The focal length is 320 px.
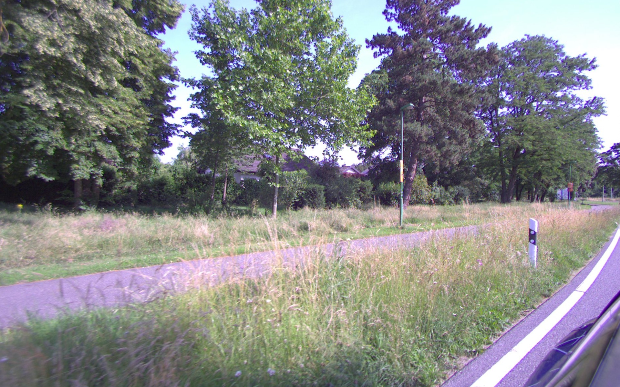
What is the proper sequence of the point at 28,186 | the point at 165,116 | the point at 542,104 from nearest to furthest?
1. the point at 165,116
2. the point at 28,186
3. the point at 542,104

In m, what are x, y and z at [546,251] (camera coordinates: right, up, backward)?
(4.73, -1.16, -6.30)

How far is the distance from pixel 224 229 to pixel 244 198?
1919cm

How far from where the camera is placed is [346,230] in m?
12.1

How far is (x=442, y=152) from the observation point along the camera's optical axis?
67.5 feet

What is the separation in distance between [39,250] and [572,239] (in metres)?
12.5

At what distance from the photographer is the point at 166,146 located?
686 inches

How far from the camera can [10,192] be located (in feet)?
61.6

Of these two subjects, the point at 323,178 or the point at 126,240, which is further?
the point at 323,178

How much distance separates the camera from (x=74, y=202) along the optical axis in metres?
15.6

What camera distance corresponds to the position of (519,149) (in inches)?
1485

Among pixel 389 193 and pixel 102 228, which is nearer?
pixel 102 228

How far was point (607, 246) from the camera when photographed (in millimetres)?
9325

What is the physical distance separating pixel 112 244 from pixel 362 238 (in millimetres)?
7168

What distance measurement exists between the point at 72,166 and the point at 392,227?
43.2 ft

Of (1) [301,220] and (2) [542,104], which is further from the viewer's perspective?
(2) [542,104]

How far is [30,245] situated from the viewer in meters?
7.88

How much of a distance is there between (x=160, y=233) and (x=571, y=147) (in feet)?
127

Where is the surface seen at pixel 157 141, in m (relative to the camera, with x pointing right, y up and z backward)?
(-8.83, 2.76, -19.06)

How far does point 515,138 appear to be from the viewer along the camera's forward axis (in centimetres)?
3343

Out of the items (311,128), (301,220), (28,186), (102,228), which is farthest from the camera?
(28,186)

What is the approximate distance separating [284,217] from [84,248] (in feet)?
35.3

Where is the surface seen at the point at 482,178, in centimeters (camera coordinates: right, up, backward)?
(2537, 158, -4591)
